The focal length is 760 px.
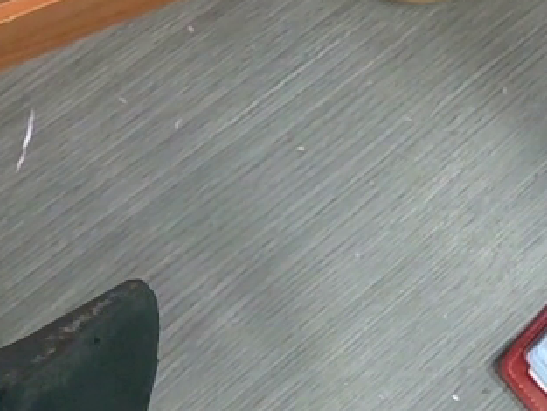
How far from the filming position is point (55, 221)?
321 mm

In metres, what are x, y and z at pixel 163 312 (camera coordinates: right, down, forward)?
(-0.045, 0.044, 0.322)

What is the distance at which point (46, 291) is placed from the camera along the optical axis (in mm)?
318

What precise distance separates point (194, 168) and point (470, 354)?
14.8 centimetres

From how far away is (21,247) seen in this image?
319 mm

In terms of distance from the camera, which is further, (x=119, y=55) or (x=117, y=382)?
(x=119, y=55)

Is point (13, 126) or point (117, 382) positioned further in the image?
point (13, 126)

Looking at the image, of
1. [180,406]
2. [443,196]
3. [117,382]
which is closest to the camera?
[117,382]

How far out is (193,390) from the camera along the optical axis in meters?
0.32

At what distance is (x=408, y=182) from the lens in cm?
33.9

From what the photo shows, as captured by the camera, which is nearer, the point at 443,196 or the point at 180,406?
the point at 180,406

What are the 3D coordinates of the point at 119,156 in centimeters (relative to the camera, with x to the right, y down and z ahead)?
(-6.3, -2.1, 32.6)

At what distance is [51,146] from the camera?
0.32 meters

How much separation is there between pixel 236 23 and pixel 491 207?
0.14 metres

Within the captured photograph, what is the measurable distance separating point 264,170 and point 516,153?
0.391ft

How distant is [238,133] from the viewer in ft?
1.09

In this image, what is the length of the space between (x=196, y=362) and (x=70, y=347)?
21.6 centimetres

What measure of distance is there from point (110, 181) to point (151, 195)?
0.057ft

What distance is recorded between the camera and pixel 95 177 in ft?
1.06

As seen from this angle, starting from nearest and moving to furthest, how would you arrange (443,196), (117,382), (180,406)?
1. (117,382)
2. (180,406)
3. (443,196)

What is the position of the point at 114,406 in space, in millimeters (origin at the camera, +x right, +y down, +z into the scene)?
(-25, 33, 127)

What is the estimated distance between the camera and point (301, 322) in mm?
328

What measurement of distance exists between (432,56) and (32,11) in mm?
173
